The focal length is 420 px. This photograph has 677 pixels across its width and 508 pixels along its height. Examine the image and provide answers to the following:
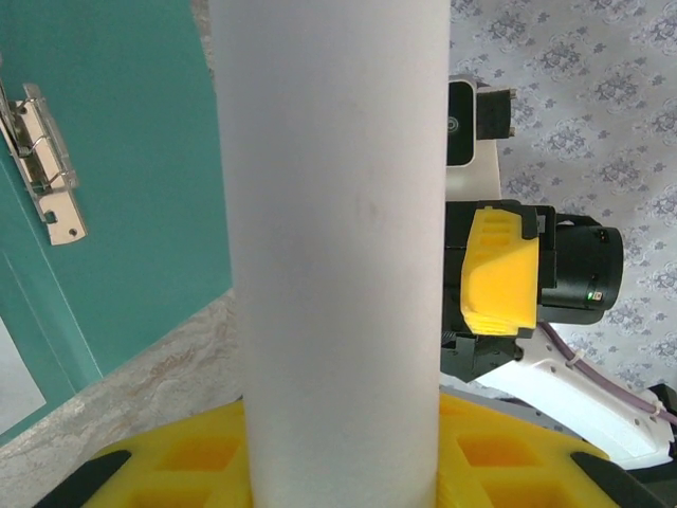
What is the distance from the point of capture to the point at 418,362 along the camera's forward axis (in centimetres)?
5.5

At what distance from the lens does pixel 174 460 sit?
63mm

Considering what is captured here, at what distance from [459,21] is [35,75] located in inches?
21.64

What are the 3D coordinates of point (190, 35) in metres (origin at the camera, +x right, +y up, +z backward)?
(-0.160, 0.229, -0.429)

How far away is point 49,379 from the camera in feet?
0.931

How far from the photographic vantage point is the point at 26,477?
0.269m

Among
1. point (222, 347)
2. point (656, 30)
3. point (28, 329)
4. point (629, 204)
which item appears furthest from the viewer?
point (629, 204)

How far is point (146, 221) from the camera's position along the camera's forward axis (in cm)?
36.5

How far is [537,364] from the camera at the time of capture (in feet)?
1.117

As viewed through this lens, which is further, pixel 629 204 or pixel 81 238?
pixel 629 204

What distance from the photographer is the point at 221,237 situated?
0.450m

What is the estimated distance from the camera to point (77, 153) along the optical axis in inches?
12.37

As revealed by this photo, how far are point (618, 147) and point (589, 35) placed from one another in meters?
0.159

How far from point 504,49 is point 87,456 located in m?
0.685

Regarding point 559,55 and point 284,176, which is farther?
point 559,55

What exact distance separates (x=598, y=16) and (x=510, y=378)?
0.508 metres

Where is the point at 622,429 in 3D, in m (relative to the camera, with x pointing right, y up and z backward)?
(0.243, -0.152, -0.358)

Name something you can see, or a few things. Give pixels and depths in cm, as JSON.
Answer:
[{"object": "files", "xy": [333, 243], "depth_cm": 5.0}, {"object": "folder", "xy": [116, 159], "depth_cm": 34.3}]
